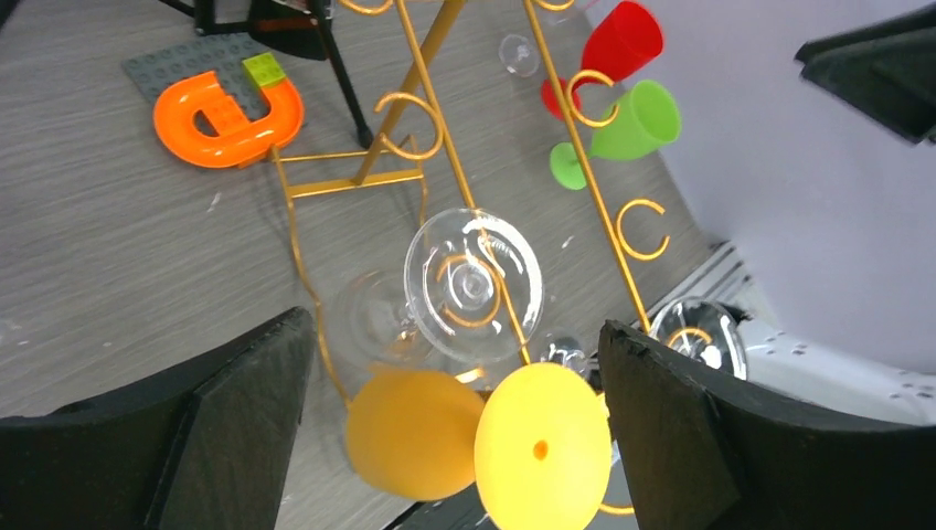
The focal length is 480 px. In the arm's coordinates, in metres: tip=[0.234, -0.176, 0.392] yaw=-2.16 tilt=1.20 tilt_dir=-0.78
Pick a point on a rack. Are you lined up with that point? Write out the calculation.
Rack: at (365, 179)
Spot straight below the gripper: (294, 381)
Offset right in the picture ≈ 0.046 m
Offset up in the picture ≈ 0.210 m
Picture right, in the arm's axes = (cos(yaw), sin(yaw)) = (cos(-2.16), sin(-2.16)) = (-0.556, -0.831)
Picture up, in the arm's axes = (-sin(yaw), cos(yaw)) = (0.831, -0.556)
Move = offset right · picture right + offset up · picture up = 0.046 · (-0.556, -0.831) + 0.210 · (0.831, -0.556) = (0.149, -0.155) m
Target = tip + move = (0.234, -0.176) + (0.149, -0.155) = (0.383, -0.331) m
Length of the move = √(0.149² + (-0.155)²) = 0.215 m
Lined up (within 0.02 m)? 0.215 ≥ 0.02, so no
